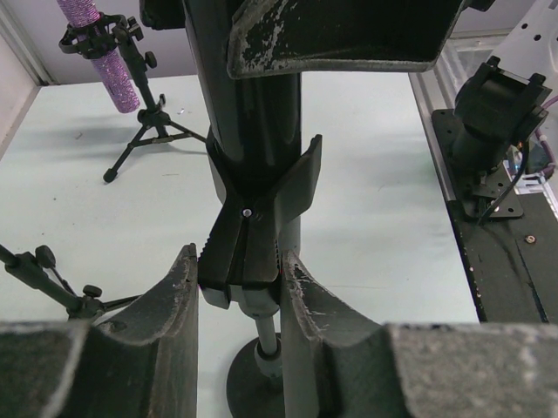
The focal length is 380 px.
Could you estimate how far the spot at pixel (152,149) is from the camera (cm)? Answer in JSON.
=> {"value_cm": 59.9}
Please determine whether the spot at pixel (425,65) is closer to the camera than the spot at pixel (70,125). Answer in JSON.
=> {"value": true}
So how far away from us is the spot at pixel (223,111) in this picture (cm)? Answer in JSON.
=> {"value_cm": 12.8}
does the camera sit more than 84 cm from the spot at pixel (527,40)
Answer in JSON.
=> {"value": false}
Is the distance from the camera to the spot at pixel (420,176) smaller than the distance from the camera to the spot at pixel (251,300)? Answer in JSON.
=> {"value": false}
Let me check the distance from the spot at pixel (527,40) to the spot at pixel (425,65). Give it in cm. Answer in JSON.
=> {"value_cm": 36.1}
